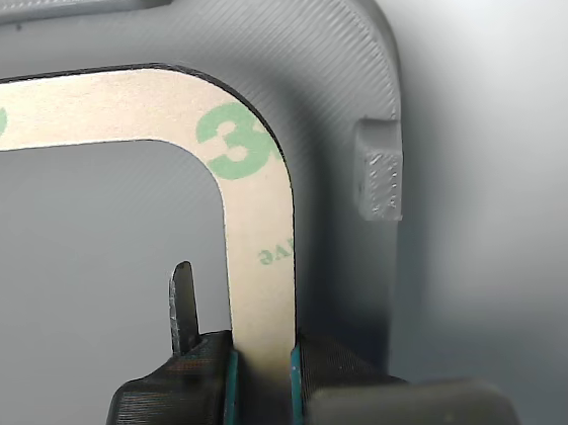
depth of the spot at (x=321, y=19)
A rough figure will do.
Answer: ~13 cm
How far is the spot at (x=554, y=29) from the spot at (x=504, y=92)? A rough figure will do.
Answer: ~2 cm
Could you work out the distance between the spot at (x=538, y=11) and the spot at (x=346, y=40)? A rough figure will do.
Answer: ~7 cm
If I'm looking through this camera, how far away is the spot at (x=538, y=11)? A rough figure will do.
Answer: ~17 cm
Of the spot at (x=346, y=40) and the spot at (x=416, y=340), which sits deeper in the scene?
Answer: the spot at (x=416, y=340)
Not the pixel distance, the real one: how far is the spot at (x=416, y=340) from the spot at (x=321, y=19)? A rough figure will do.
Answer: ~11 cm
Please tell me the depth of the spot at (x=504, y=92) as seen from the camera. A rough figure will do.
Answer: ~18 cm
